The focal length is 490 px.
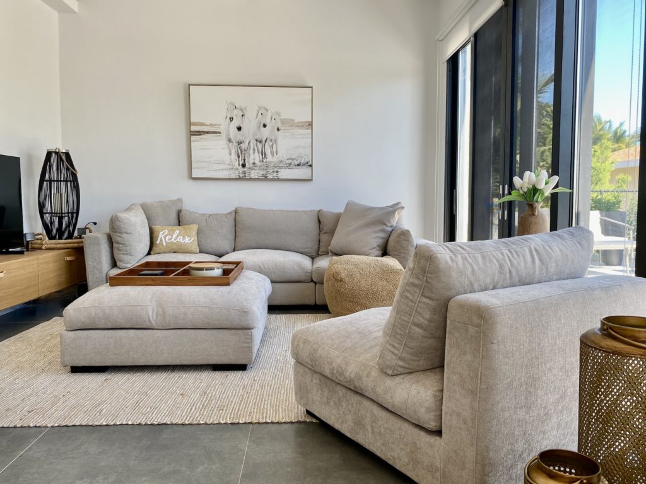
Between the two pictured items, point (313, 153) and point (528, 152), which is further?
point (313, 153)

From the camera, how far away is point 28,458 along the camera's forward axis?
1.78m

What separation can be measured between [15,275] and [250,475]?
274cm

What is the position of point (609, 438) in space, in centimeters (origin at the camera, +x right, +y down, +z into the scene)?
(62, 43, 107)

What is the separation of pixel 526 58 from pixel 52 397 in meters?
3.35

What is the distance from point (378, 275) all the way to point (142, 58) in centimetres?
339

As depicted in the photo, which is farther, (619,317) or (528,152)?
(528,152)

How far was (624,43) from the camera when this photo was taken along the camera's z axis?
230cm

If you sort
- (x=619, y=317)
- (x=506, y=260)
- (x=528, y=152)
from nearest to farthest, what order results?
(x=619, y=317) → (x=506, y=260) → (x=528, y=152)

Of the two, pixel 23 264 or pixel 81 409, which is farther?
pixel 23 264

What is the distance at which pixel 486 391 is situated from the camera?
4.26 ft

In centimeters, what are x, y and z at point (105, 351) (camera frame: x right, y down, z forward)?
(-115, 58, 259)

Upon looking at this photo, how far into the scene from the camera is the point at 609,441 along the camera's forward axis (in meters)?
1.07

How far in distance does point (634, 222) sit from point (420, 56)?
3494 millimetres

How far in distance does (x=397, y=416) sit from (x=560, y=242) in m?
0.81

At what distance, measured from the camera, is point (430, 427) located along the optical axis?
4.82ft

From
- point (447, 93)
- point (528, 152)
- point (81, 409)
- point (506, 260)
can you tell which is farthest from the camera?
point (447, 93)

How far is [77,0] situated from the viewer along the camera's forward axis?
485 cm

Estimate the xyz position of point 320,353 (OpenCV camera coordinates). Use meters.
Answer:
(-0.01, 0.43, 1.90)

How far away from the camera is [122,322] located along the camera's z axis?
2.57 metres

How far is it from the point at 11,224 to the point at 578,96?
163 inches

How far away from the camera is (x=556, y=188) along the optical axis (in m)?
2.75

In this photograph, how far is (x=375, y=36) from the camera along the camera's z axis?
201 inches
